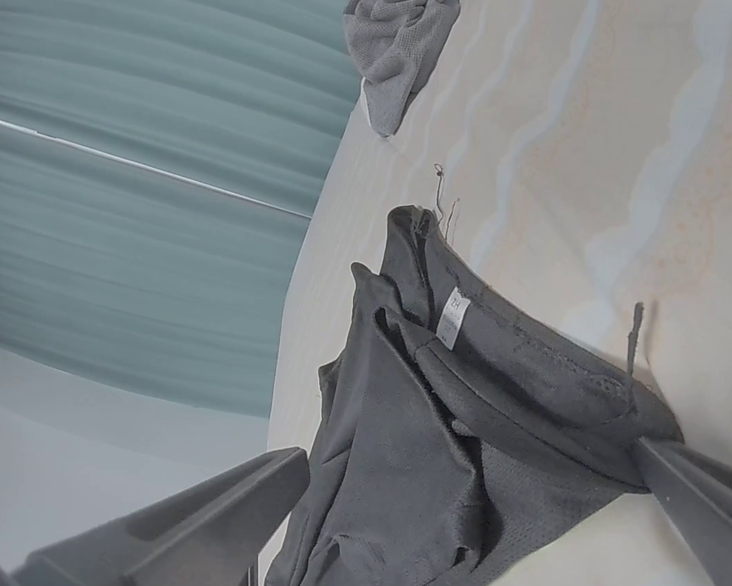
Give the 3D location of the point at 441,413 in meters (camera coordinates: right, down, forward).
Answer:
(0.029, 0.049, 0.138)

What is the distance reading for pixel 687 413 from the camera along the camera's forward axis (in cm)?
5.7

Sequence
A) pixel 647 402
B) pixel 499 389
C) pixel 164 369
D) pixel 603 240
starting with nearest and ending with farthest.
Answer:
pixel 647 402 → pixel 603 240 → pixel 499 389 → pixel 164 369

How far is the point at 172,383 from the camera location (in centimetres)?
237.7

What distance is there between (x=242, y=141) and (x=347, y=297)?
1466 millimetres

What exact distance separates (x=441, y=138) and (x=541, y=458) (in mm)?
234

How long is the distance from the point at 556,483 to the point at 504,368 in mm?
48

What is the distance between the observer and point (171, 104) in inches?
57.27

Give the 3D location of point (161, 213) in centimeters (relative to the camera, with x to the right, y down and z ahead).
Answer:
(-106.2, -38.2, 174.9)

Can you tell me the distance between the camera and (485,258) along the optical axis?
159 mm

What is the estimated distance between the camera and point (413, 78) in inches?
13.37

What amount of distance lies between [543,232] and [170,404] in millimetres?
2867

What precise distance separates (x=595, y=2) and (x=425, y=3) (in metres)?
0.29

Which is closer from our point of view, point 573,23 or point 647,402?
point 647,402

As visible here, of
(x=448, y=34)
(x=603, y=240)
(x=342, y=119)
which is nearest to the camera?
(x=603, y=240)

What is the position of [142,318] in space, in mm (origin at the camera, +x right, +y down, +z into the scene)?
(-1370, 159, 2085)

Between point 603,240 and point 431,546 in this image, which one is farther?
point 431,546

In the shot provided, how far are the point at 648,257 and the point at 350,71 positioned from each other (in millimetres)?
1663

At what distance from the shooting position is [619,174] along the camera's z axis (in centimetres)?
9.0

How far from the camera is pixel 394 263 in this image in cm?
25.4

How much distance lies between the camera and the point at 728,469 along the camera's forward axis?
1.73 inches

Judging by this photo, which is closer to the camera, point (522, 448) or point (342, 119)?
point (522, 448)

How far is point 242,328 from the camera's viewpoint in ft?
7.18
